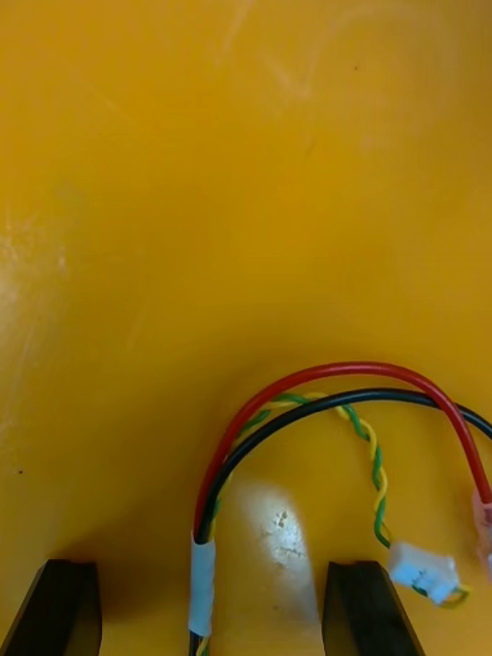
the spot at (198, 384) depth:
0.085 m
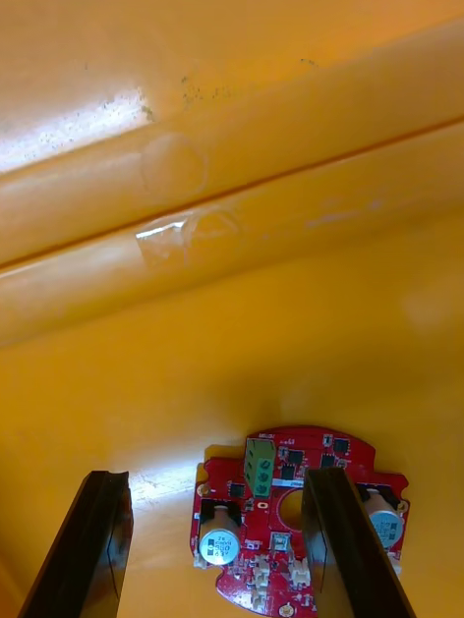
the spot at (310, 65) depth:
0.120 m
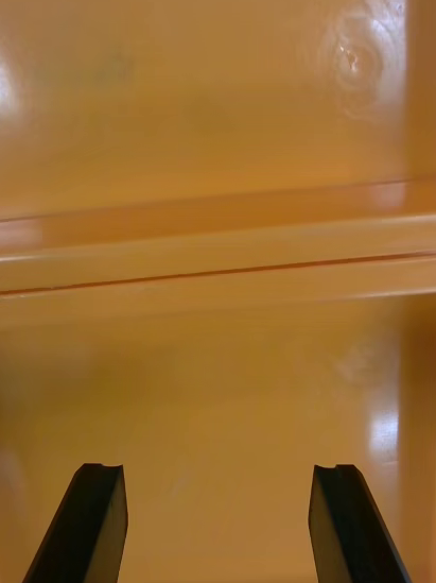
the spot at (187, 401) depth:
0.253 m
